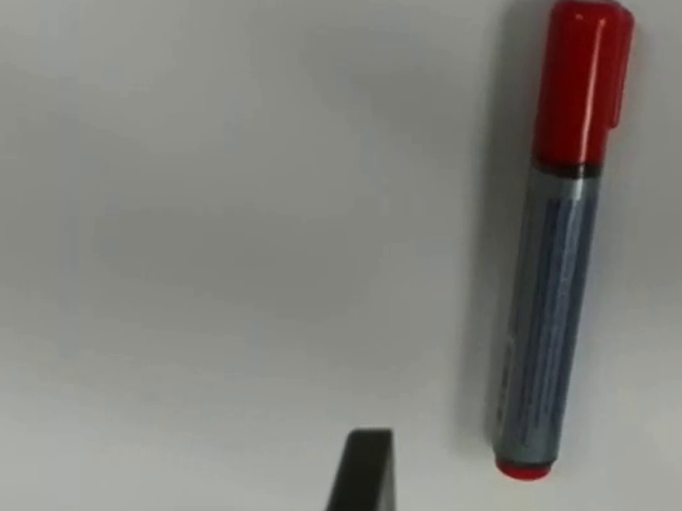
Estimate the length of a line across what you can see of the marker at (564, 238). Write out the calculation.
Physical span ≈ 1.7 cm
Opposite edges: (522, 232), (589, 242)
Span in pixels = √((589 − 522)² + (242 − 232)²) = 68 px
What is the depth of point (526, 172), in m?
0.244
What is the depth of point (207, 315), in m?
0.268
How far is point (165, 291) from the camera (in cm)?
26.5
